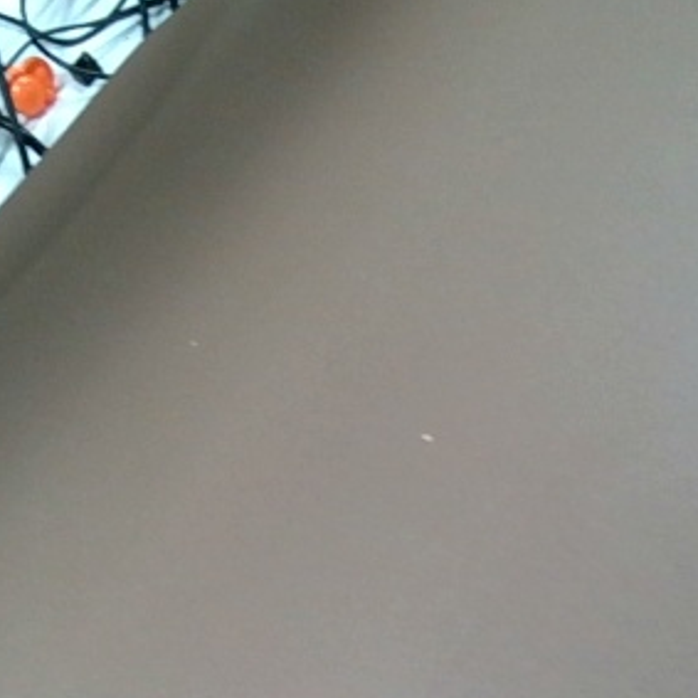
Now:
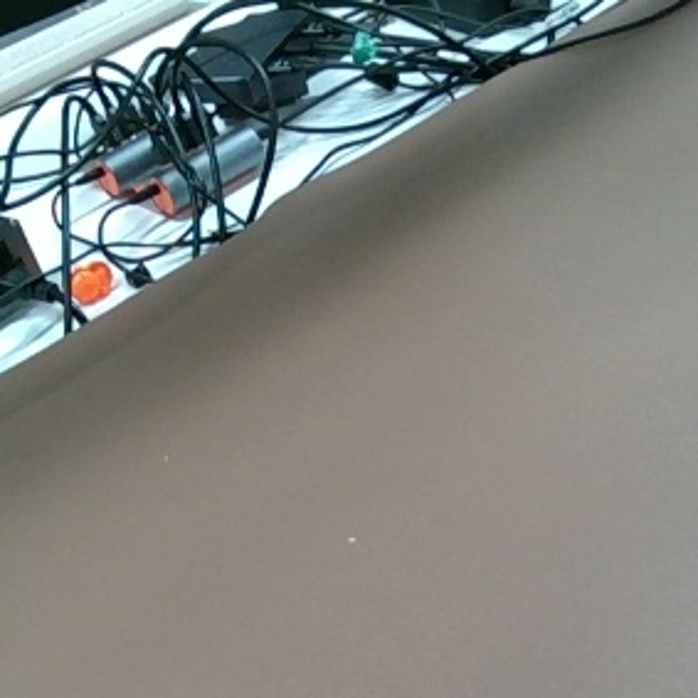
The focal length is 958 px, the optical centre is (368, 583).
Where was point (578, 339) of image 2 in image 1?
[642, 125]
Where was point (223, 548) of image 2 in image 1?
[290, 462]
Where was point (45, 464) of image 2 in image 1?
[61, 367]
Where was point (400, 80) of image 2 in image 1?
out of view
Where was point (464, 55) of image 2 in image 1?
out of view
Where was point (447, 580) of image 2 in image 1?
[544, 484]
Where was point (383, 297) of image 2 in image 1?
[394, 79]
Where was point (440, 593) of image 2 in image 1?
[539, 500]
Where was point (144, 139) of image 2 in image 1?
out of view
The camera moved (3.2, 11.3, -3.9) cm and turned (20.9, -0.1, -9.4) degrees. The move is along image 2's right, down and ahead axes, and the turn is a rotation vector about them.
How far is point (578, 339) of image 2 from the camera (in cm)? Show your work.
Match in image 1: (642, 125)
Lens distortion: small
Without the rotation = (642, 125) rotated by (-20.9, 0.1, 9.4) degrees = (657, 548)
Parallax in y = 548 - 339 = 209 px
Pixels from centre = 548 - 583 = -35 px
Depth = (focal length · move down - pixels from centre · move ahead) / parallax = (958 · 11.3 - (-35) · (-3.9)) / 209 = (10825.4 - 136.5) / 209 = 10688.9 / 209 = 51.1 cm
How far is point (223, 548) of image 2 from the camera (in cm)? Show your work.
Match in image 1: (290, 462)
Lens distortion: small
Without the rotation = (290, 462) rotated by (-20.9, 0.1, 9.4) degrees = (282, 803)
Parallax in y = 803 - 548 = 255 px
Pixels from centre = 803 - 583 = 220 px
Depth = (focal length · move down - pixels from centre · move ahead) / parallax = (958 · 11.3 - 220 · (-3.9)) / 255 = (10825.4 - (-858)) / 255 = 11683.4 / 255 = 45.8 cm
